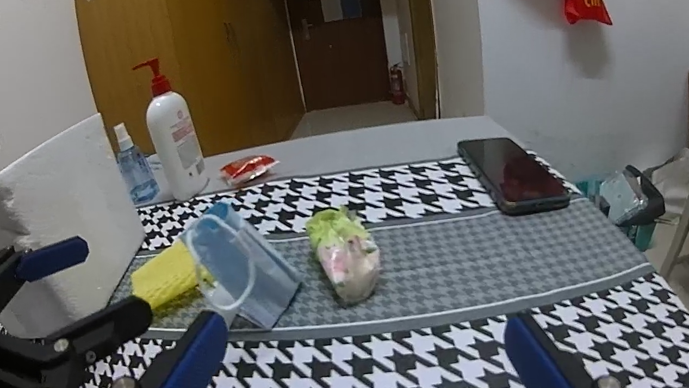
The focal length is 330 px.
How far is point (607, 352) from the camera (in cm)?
15.0
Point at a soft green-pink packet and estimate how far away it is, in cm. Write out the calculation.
Location: (347, 256)
Edges: (321, 267), (371, 237)
Size in the image = sqrt((371 - 321)**2 + (267 - 237)**2) = 58 px
Real size ~ 4.1 cm
Depth = focal length * real size / size in the image = 330 * 4.1 / 58 = 23.3 cm
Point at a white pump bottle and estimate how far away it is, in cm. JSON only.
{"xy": [174, 145], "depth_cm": 37.5}
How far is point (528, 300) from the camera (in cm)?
19.9
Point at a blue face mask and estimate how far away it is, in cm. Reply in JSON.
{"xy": [242, 270], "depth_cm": 18.5}
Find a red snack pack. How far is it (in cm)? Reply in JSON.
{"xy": [249, 167], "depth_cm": 41.0}
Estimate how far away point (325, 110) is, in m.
3.83
